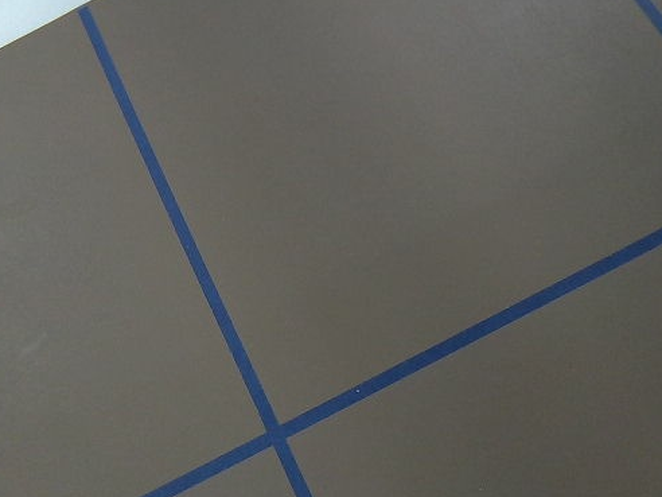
How much distance separates the camera from the point at (374, 469)? (in centimeters) Digits only. -> 42.9
Distance of the point at (374, 469) relative to the point at (544, 115)? (in centimeters) Digits only. -> 28.4
Find the depth of the point at (468, 98). (in centimeters) Digits only. -> 47.9
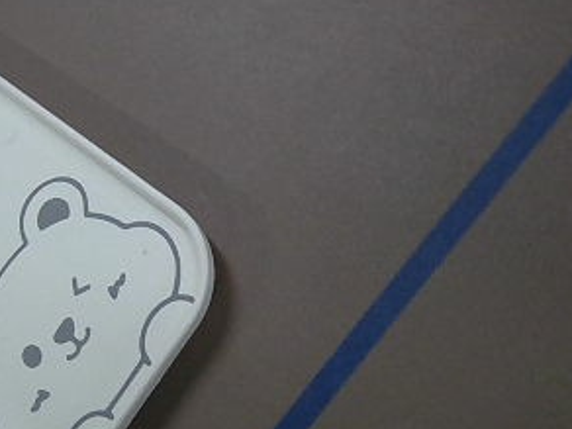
How much distance separates the camera from the point at (179, 192)? (in centimeters) Digits only. -> 36.4
Distance of the point at (330, 157) relative to the point at (93, 300)? (in centimeters) Digits only. -> 11.2
Find the depth of the point at (106, 167). (in centimeters) Digits only. -> 37.4
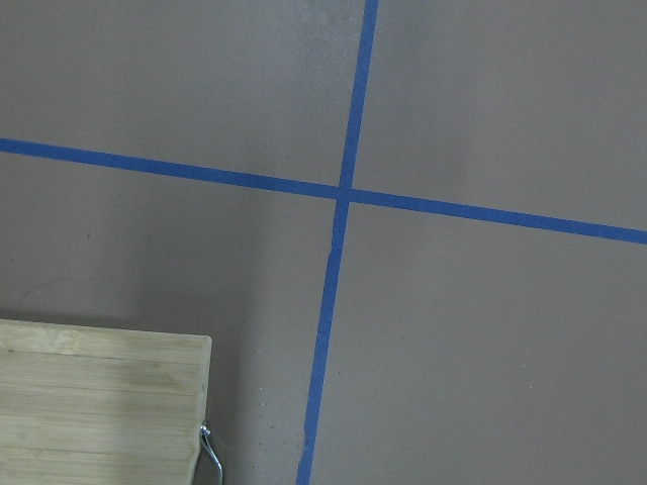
How much distance separates the camera from the point at (16, 127)? (in centimeters) Digits only. -> 35.5
Distance of the point at (16, 127) relative to the point at (68, 233)? (in centimeters) Digits only. -> 9.0
Find the depth of the point at (301, 211). (in centimeters) Digits only. -> 36.5
